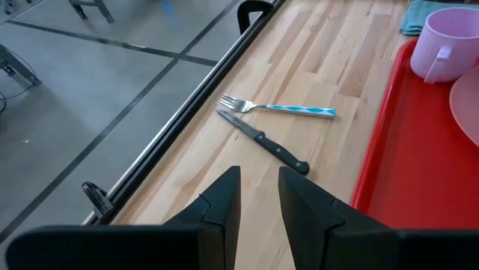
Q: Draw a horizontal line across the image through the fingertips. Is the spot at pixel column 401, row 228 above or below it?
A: Below.
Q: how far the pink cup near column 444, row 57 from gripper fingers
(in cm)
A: 40 centimetres.
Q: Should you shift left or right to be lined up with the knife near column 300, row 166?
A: Right.
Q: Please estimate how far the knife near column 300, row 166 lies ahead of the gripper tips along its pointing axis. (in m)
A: 0.23 metres.
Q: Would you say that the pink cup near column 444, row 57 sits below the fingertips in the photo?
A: No.
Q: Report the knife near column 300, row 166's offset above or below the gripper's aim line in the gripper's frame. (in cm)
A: 11 centimetres down.
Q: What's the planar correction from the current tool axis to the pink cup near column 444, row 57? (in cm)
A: 29 centimetres to the right and 5 centimetres up.
